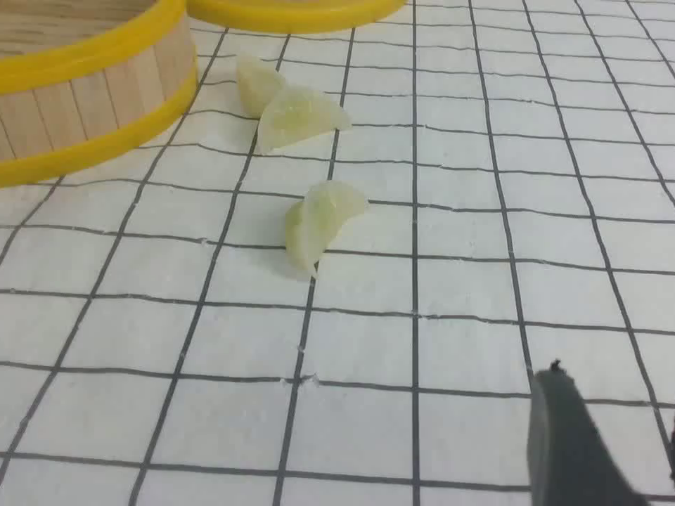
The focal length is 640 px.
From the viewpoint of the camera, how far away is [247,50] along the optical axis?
1.564ft

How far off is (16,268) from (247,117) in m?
0.165

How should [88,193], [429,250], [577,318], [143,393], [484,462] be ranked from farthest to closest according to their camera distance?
[88,193]
[429,250]
[577,318]
[143,393]
[484,462]

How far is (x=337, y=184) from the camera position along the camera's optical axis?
34.0cm

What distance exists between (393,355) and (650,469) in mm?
106

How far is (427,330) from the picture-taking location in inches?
10.90

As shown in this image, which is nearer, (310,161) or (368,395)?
(368,395)

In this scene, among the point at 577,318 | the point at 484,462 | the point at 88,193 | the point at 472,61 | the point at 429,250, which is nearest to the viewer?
the point at 484,462

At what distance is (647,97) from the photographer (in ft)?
1.419

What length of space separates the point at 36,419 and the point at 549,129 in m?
0.323

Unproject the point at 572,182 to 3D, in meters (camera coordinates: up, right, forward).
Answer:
(0.041, 0.135, 0.359)

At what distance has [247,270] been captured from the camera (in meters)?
0.304

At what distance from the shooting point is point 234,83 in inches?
17.32

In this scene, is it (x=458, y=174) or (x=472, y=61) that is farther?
(x=472, y=61)

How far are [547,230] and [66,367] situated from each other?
0.766ft

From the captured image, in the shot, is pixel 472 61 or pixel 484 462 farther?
pixel 472 61

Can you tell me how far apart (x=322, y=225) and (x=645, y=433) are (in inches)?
6.61

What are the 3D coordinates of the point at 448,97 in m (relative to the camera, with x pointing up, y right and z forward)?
(0.105, 0.075, 0.429)

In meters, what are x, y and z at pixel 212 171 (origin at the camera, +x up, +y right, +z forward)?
(0.046, -0.069, 0.362)

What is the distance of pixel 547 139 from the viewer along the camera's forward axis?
0.392m

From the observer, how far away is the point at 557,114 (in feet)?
1.356

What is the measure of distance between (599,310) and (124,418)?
0.207 m

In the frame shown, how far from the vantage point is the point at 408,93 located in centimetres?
43.2
